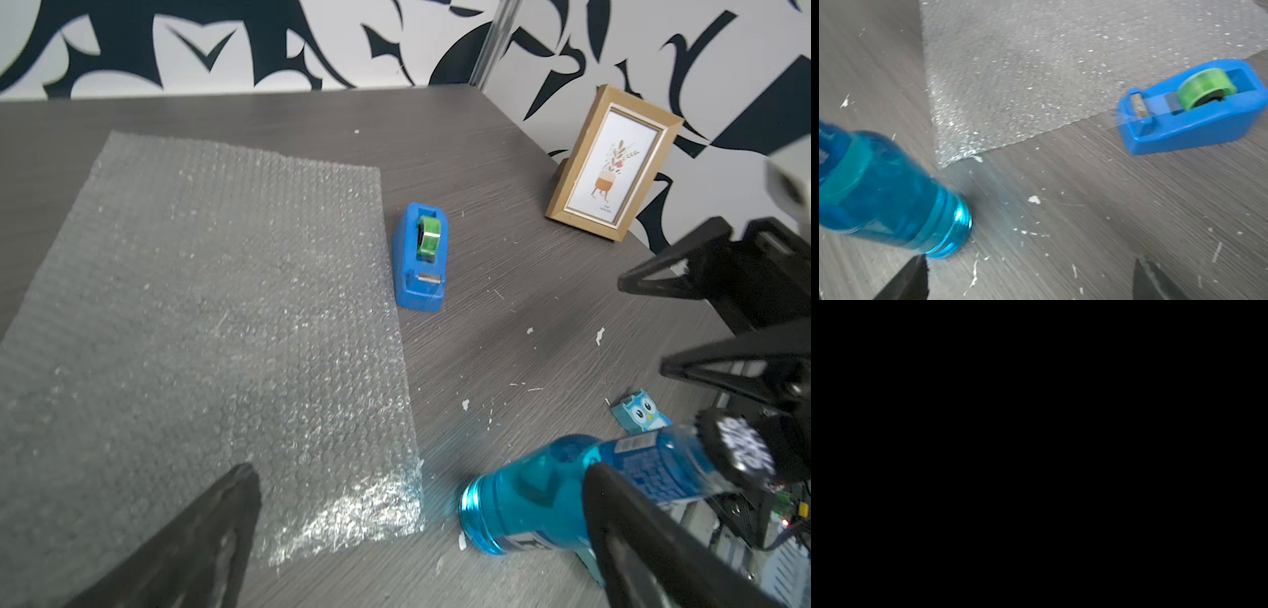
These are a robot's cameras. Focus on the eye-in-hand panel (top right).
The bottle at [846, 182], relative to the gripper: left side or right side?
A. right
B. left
B. left
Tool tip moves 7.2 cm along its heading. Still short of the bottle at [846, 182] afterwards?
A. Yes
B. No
B. No
